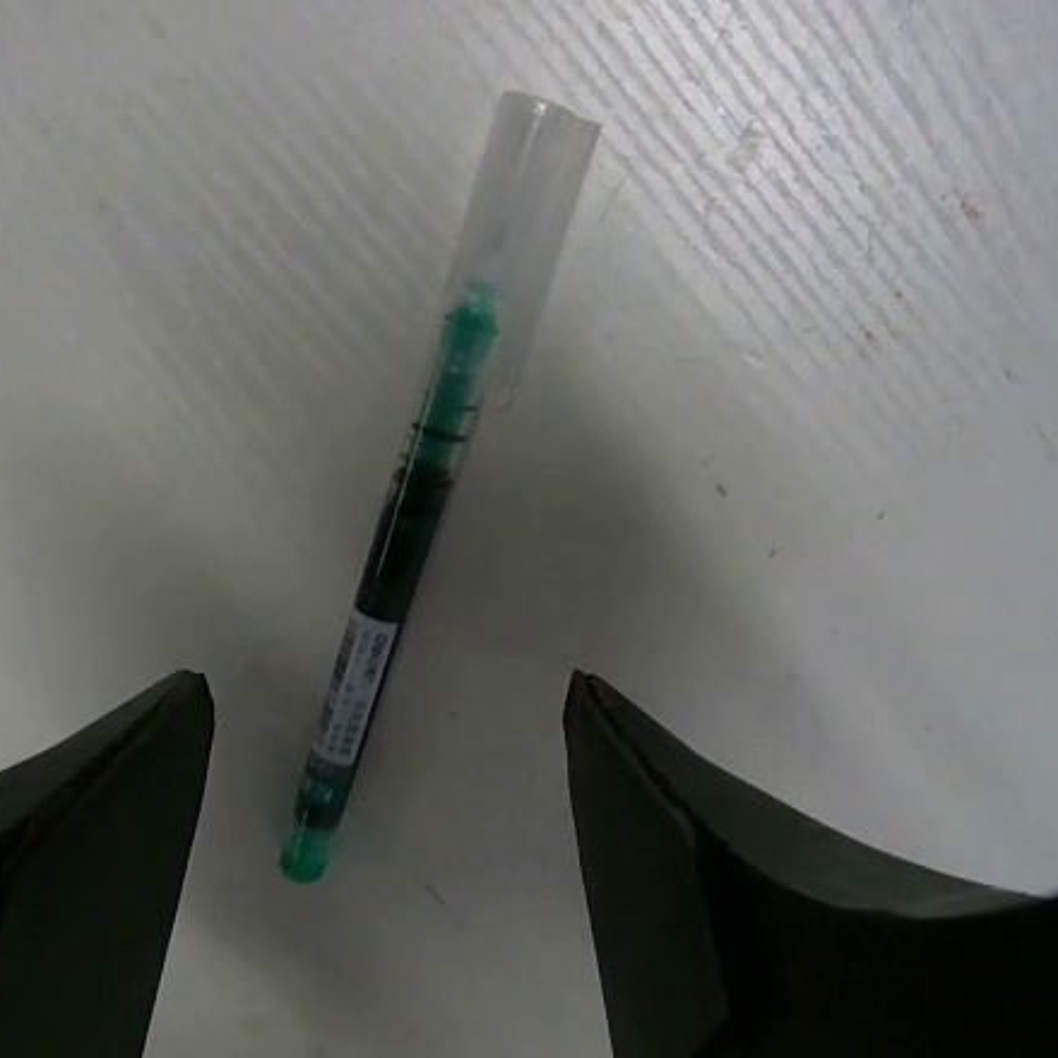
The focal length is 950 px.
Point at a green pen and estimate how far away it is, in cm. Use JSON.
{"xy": [539, 145], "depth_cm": 13.8}
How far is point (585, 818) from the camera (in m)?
0.132
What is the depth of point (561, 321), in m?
0.146
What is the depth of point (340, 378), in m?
0.155
